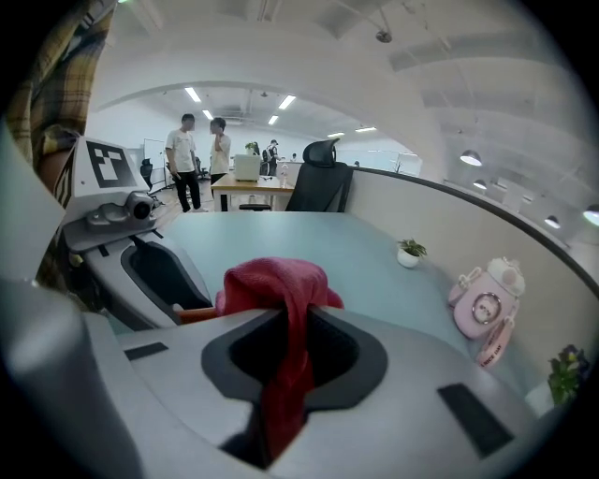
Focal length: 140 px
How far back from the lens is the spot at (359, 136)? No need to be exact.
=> 4.4 metres
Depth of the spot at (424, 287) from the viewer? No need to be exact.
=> 0.3 metres
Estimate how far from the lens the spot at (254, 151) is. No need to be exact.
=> 1.3 metres
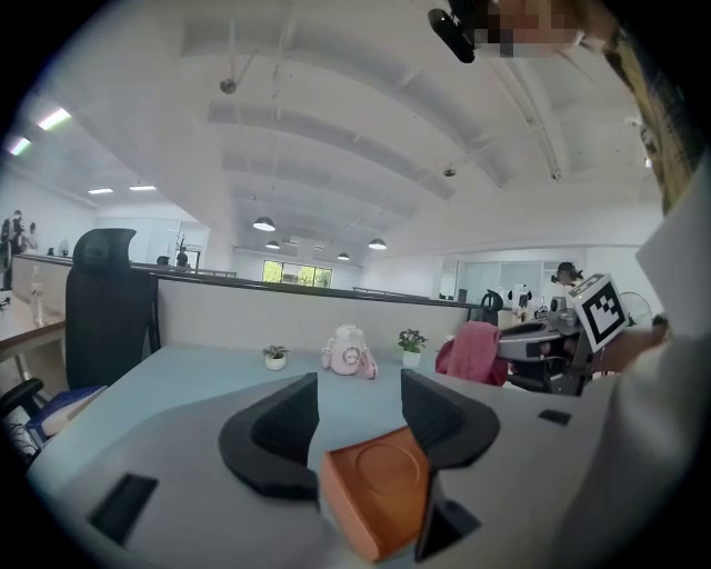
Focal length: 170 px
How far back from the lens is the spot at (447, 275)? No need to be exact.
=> 4.9 metres
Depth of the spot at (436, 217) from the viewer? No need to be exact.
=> 4.0 metres
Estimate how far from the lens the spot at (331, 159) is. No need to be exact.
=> 3.0 metres
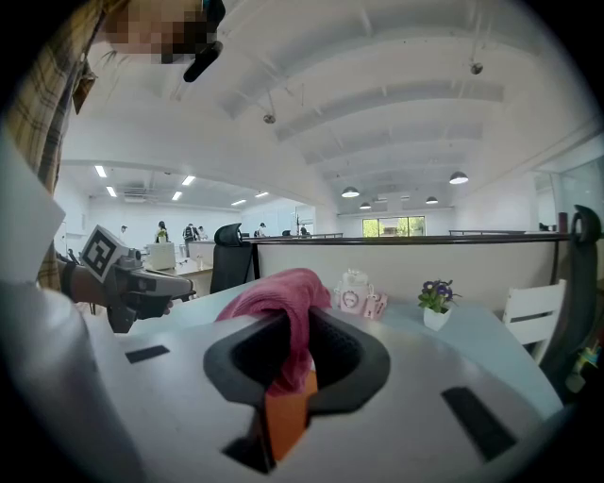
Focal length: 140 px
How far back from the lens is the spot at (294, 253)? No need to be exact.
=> 0.8 metres
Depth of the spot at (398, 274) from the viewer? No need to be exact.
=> 0.5 metres
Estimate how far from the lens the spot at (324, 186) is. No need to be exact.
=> 5.6 metres
